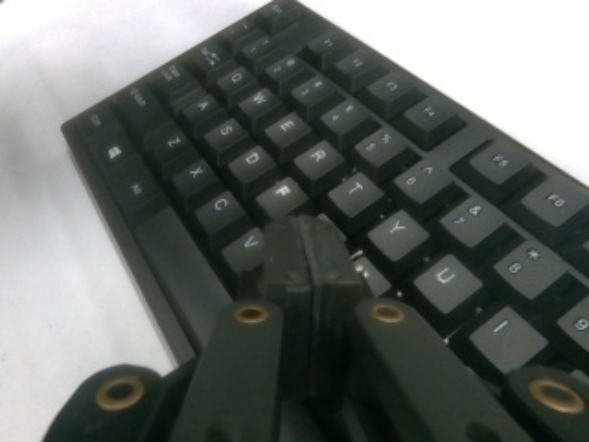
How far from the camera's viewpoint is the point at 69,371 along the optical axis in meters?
0.129

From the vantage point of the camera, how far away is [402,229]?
121 millimetres

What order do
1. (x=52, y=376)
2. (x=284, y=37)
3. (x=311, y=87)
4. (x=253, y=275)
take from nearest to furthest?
(x=253, y=275)
(x=52, y=376)
(x=311, y=87)
(x=284, y=37)

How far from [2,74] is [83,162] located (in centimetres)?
12.4

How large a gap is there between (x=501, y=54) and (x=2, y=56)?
0.915 feet

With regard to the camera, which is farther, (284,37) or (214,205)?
(284,37)

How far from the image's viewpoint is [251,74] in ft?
0.560

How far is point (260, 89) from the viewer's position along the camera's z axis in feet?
0.528

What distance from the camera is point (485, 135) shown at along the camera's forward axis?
0.139 m

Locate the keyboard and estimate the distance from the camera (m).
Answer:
[385,139], 0.139 m

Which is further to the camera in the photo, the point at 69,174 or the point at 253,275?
the point at 69,174

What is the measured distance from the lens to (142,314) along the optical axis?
5.42 inches

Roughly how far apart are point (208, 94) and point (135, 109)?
0.032 metres

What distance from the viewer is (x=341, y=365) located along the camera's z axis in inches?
3.08

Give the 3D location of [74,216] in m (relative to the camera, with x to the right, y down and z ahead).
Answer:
(-0.094, -0.002, 0.163)

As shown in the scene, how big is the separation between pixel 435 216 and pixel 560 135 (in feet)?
0.250

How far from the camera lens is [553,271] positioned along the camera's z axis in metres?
0.110

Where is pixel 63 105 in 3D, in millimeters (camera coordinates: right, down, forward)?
(-122, -61, 202)
